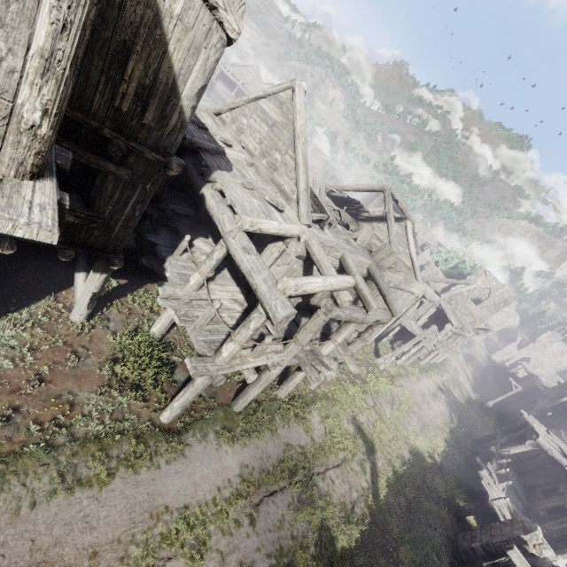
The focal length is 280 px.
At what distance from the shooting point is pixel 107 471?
608 cm

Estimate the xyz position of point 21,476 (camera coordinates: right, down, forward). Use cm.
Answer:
(-491, 362, 532)

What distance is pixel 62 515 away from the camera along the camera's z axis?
17.2ft

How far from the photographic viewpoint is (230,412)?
923cm

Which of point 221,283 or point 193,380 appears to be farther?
point 221,283

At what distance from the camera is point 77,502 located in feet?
17.9

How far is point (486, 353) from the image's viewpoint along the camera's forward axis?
190 feet

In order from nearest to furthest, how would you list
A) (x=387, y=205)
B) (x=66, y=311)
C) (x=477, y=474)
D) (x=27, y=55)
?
1. (x=27, y=55)
2. (x=66, y=311)
3. (x=387, y=205)
4. (x=477, y=474)

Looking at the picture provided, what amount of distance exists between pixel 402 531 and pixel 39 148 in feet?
49.5

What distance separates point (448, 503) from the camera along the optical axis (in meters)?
14.6

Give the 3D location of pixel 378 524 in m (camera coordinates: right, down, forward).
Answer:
(3.42, 8.63, 10.17)

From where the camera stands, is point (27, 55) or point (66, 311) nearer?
point (27, 55)

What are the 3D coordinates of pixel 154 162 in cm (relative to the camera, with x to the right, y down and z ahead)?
(-259, -243, 570)

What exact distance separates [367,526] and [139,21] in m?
14.4

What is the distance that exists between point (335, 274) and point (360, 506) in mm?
8549

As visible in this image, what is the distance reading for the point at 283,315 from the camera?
240 inches

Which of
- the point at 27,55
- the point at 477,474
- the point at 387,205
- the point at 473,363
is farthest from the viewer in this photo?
the point at 473,363

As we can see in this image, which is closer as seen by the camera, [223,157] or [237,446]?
[237,446]

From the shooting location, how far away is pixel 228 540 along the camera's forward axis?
22.0ft

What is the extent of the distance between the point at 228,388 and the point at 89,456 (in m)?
4.38

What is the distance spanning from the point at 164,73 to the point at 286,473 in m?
10.6

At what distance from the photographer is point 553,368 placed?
173 ft

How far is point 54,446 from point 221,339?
4.04m
